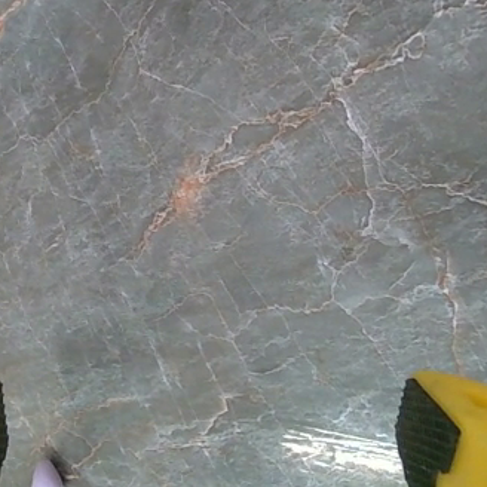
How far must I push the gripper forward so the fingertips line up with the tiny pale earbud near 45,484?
approx. 9.6 cm
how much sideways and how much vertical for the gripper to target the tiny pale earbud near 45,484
left: 6.6 cm, down: 15.3 cm
